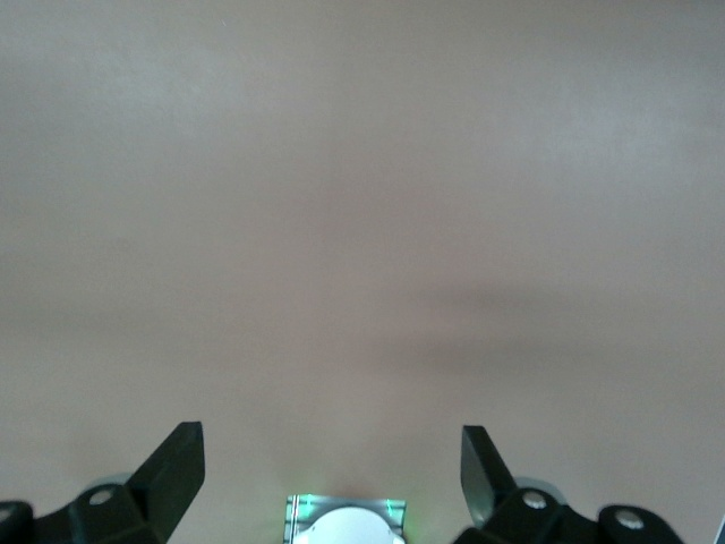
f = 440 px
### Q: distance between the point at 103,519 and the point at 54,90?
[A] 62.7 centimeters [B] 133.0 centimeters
A

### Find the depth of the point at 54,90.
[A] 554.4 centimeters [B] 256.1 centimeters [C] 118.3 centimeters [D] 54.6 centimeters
D

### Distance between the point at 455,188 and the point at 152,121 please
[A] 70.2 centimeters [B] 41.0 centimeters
B

